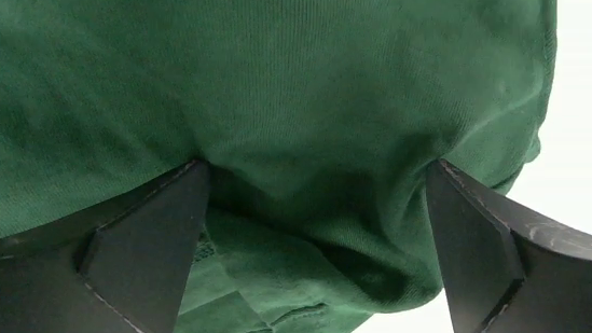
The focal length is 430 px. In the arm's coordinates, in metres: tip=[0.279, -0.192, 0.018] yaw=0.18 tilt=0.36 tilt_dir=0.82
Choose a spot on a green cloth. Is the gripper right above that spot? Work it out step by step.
Green cloth: pixel (319, 26)
Going straight down, the gripper lands at: (314, 166)
Error right in the image ≈ 0.002 m
Error up in the image ≈ 0.055 m
Image right, in the arm's axes = (cos(yaw), sin(yaw)) = (cos(0.18), sin(0.18)) = (0.984, 0.179)
Image up, in the arm's axes = (-sin(yaw), cos(yaw)) = (-0.179, 0.984)
Move = error right · image right + error up · image up = 0.002 · (0.984, 0.179) + 0.055 · (-0.179, 0.984) = (-0.008, 0.054) m
Target = tip + move = (0.279, -0.192) + (-0.008, 0.054) = (0.271, -0.138) m
Distance to move = √((-0.008)² + 0.054²) = 0.055 m
Lined up (within 0.02 m)? 0.055 ≥ 0.02, so no
